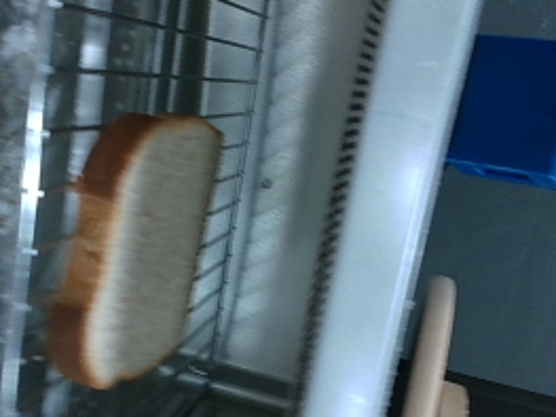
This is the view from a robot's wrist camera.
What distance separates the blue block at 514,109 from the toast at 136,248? It comes to 14.8 centimeters.
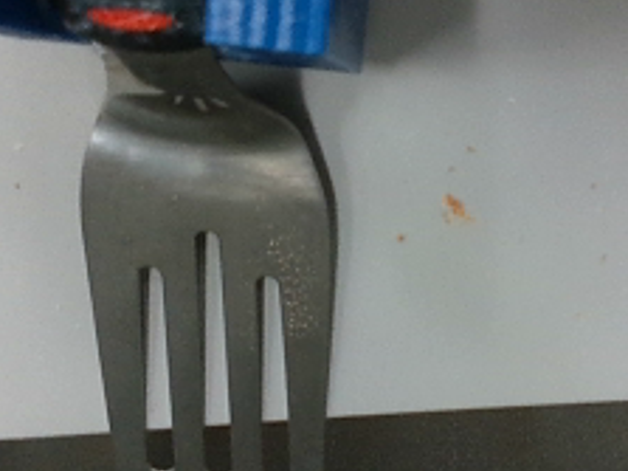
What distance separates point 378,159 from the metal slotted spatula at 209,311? It comes to 4.3 centimeters.
